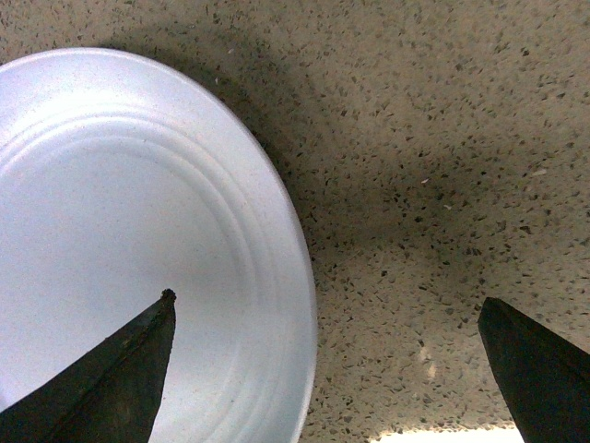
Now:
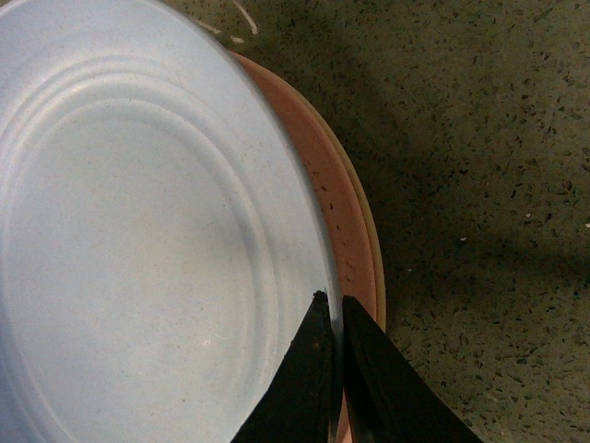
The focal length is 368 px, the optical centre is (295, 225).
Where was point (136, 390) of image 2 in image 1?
out of view
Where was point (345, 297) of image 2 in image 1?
on the gripper
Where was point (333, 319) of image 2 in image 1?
on the gripper
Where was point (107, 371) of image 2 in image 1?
out of view
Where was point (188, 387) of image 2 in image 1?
out of view
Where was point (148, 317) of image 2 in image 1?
out of view
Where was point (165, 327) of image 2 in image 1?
out of view
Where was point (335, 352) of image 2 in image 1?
on the gripper
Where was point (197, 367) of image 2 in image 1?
out of view
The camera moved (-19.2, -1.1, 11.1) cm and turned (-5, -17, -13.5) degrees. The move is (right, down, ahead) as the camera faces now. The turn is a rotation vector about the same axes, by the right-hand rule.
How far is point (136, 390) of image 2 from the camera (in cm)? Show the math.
Match in image 1: out of view, so can't triangulate
Estimated depth ≈ 14.5 cm
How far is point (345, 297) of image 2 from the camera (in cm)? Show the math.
Match in image 1: it moves with the camera, so can't triangulate
Estimated depth ≈ 9.3 cm
